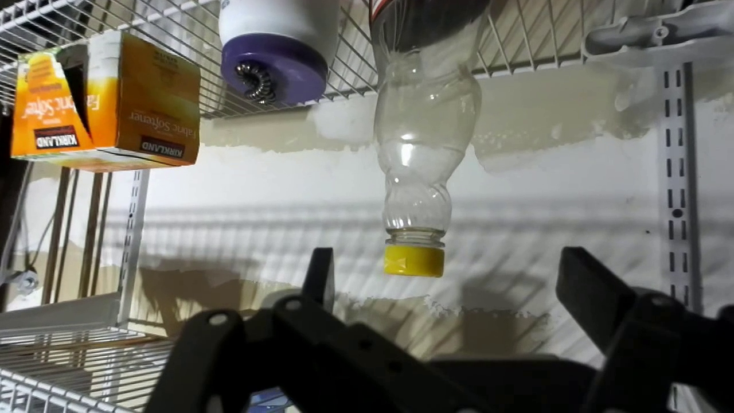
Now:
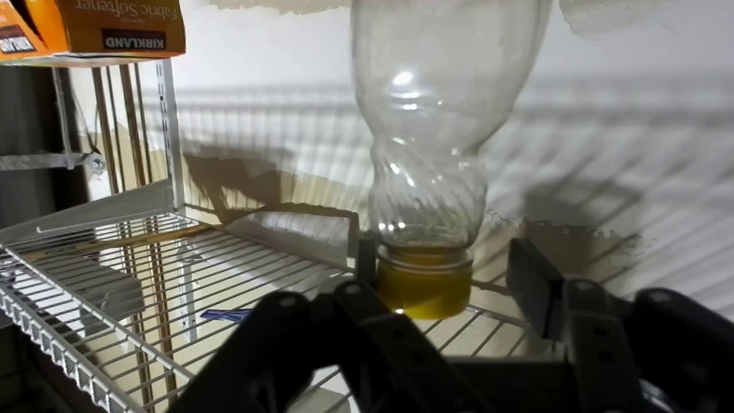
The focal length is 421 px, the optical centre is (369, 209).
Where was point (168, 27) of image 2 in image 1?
[188, 143]
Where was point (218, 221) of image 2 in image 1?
[165, 334]
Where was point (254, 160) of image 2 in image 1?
[218, 271]
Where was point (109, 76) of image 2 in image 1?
[73, 197]
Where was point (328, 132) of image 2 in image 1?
[295, 244]
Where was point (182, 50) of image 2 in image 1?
[193, 161]
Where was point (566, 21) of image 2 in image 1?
[481, 164]
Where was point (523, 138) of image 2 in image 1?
[457, 244]
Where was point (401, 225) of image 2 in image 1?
[404, 220]
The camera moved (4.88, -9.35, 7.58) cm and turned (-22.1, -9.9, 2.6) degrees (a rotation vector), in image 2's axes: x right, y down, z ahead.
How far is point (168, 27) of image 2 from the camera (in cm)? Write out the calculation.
In image 1: (188, 143)
Lens distortion: small
With the camera's turn undone = (188, 143) rotated by (22.1, 9.9, -2.6) degrees = (244, -26)
Disparity in x = 244 − 168 = 76 px
Pixels from centre = 244 − 369 = -125 px
Depth = (focal length × move right − pixels from centre × move ahead) ÷ disparity = (421 × 4.88 − (-125) × 7.58) ÷ 76 = (2054.48 − (-947.5)) ÷ 76 = 3001.98 ÷ 76 = 39.5 cm
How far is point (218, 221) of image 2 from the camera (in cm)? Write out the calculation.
In image 1: (165, 334)
Lens distortion: small
With the camera's turn undone = (165, 334) rotated by (22.1, 9.9, -2.6) degrees = (257, 172)
Disparity in y = 172 − 221 = -49 px
Pixels from centre = 172 − 209 = -37 px
Depth = (focal length × move down − pixels from centre × move ahead) ÷ disparity = (421 × (-9.35) − (-37) × 7.58) ÷ (-49) = (-3936.35 − (-280.46)) ÷ (-49) = -3655.89 ÷ (-49) = 74.6 cm
